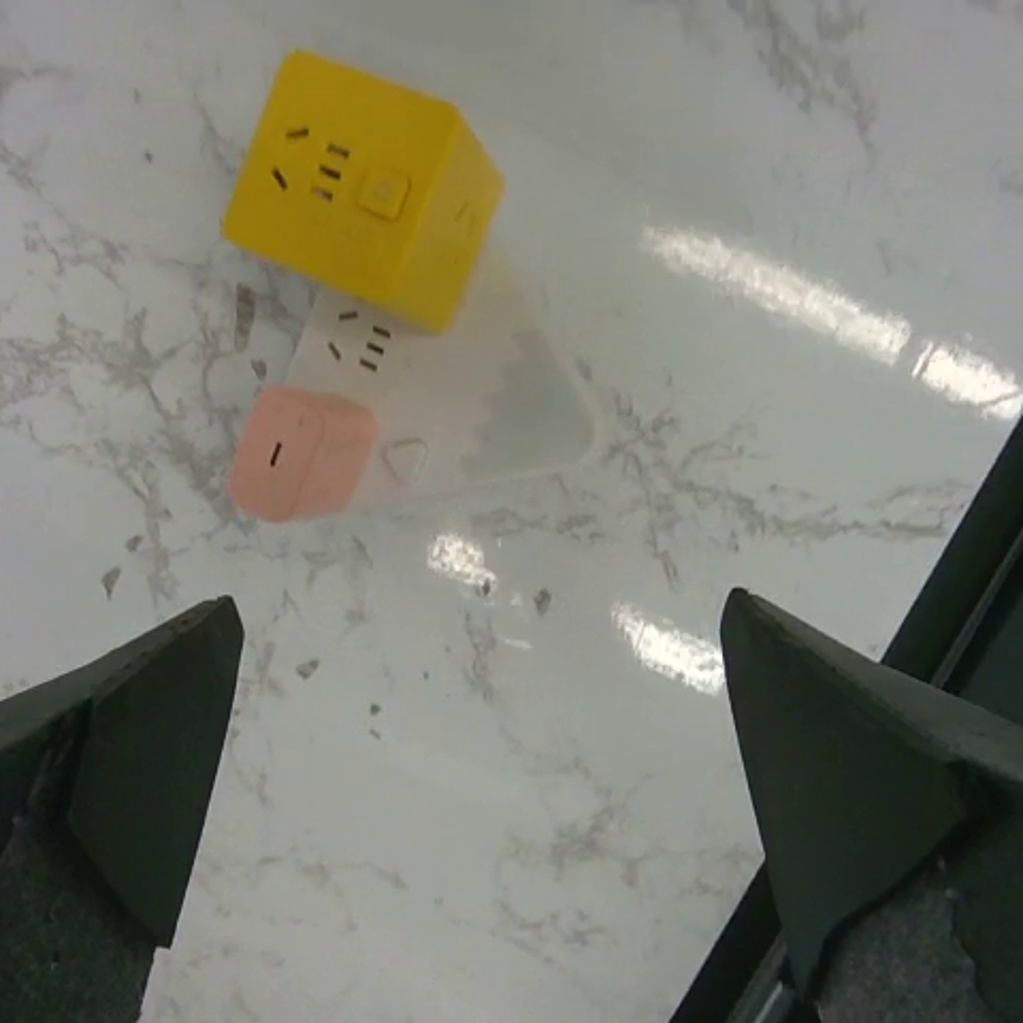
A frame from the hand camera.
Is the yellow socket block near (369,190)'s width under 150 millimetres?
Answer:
yes
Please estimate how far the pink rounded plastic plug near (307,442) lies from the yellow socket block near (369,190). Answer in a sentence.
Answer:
It's about 79 millimetres.
